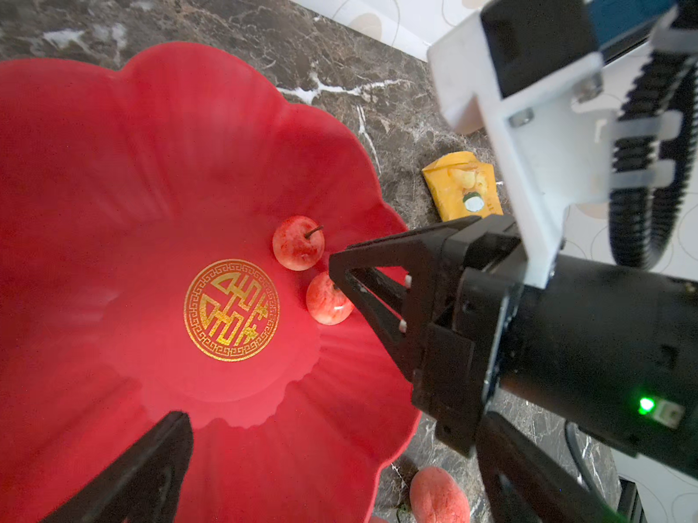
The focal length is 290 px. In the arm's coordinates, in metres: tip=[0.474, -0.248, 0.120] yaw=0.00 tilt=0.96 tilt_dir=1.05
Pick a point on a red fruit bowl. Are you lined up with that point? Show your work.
Red fruit bowl: at (111, 303)
Where the gripper would land if it went straight down: (233, 400)
Error right in the image ≈ -0.067 m
Error up in the image ≈ 0.046 m
Image right, in the arm's axes = (cos(yaw), sin(yaw)) = (cos(0.00), sin(0.00)) = (1.000, 0.000)
Image up, in the arm's axes = (-sin(yaw), cos(yaw)) = (0.000, 1.000)
Move = error right × image right + error up × image up = -0.067 × (1.000, 0.000) + 0.046 × (0.000, 1.000) = (-0.067, 0.046) m
Target = tip + move = (0.474, -0.248) + (-0.067, 0.046) = (0.407, -0.202) m
Distance to move = √((-0.067)² + 0.046²) = 0.081 m
Lined up (within 0.02 m)? 0.081 ≥ 0.02, so no
